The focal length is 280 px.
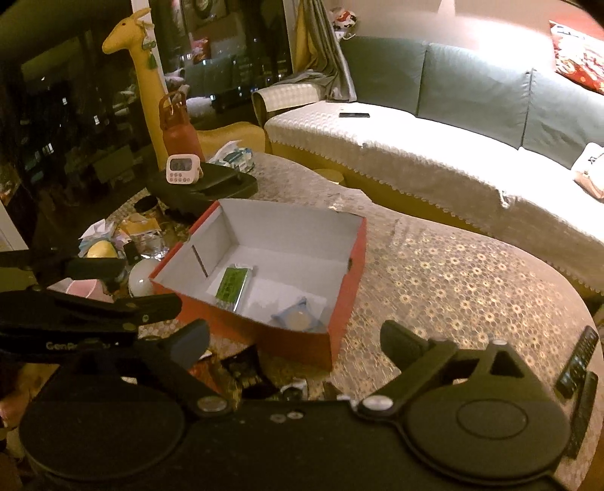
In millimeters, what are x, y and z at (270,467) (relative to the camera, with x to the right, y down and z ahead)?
(-5, 37, 39)

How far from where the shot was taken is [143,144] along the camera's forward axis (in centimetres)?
215.7

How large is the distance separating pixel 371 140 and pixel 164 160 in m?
0.952

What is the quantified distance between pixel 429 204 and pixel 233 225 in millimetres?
822

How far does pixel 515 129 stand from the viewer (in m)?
0.994

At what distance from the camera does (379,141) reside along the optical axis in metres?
1.082

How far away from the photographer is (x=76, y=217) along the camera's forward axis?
2.032 m

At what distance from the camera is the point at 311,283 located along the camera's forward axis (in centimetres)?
47.7

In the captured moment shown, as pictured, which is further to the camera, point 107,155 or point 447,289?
point 107,155

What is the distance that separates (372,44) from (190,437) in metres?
1.941

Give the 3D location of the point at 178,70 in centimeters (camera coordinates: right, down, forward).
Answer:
(-163.8, -258.6, 301.5)

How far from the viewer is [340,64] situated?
1441 mm

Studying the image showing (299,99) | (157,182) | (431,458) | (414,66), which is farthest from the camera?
(299,99)

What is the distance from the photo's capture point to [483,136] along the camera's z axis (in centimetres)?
112.8

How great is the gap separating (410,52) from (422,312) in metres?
1.575

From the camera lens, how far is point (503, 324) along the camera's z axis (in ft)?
1.176

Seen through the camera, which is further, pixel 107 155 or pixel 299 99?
pixel 107 155

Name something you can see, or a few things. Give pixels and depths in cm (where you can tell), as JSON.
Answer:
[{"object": "orange cardboard box", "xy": [351, 280]}, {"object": "blue-wrapped round snack", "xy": [297, 320], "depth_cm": 40.4}, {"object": "green snack bar", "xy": [232, 283], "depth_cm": 46.9}, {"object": "white timer", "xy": [182, 166], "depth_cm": 53.2}]
